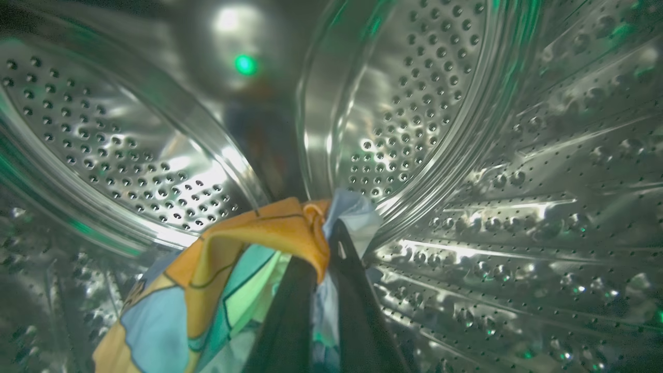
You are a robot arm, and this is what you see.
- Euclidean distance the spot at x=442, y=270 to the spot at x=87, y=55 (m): 0.384
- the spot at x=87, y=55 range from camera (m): 0.214
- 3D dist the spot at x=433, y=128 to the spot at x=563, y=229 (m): 0.151
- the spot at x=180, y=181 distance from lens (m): 0.288
